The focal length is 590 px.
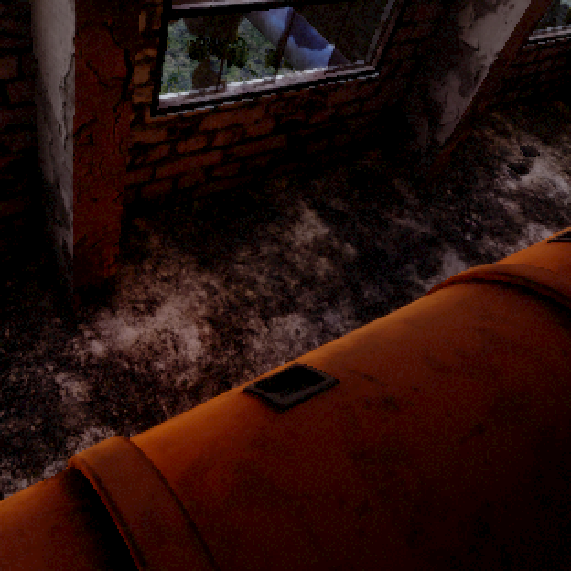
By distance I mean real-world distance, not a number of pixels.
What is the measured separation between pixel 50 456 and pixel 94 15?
3.34m

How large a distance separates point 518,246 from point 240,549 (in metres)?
6.18

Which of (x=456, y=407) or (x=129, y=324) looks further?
(x=129, y=324)

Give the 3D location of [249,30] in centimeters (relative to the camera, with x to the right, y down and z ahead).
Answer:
(-64, -453, 986)

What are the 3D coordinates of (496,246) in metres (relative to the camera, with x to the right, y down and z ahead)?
(2.63, -0.54, 7.50)

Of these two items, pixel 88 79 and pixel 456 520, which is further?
pixel 88 79

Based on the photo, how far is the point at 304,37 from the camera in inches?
306

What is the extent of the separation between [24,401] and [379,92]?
16.6ft

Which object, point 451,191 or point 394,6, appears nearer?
point 394,6

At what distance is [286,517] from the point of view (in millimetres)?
2632

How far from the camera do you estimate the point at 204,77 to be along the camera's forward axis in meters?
8.68

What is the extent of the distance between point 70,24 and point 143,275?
2.99 meters

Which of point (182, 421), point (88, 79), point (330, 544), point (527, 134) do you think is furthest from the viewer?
point (527, 134)

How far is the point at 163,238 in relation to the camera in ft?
20.0

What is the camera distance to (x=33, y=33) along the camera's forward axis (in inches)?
149

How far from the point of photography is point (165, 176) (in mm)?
5851

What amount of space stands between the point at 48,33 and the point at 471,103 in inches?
189

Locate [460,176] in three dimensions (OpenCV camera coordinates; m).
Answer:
(2.37, -1.53, 8.06)

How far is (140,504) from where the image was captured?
8.38 feet

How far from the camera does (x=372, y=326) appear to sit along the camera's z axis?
3.99m

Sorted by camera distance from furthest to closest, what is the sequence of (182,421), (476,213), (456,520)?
1. (476,213)
2. (182,421)
3. (456,520)

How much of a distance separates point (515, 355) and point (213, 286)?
126 inches

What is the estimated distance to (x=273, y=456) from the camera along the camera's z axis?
2839mm
